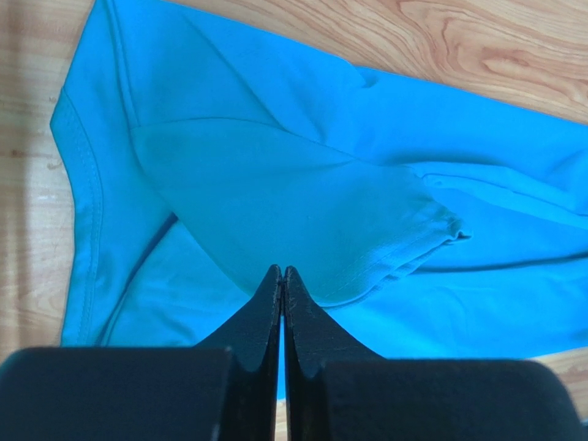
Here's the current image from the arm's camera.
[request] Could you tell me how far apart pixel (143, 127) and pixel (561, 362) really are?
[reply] 491 millimeters
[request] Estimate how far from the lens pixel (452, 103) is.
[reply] 292 millimeters
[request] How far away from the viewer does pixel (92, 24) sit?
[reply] 193 millimeters
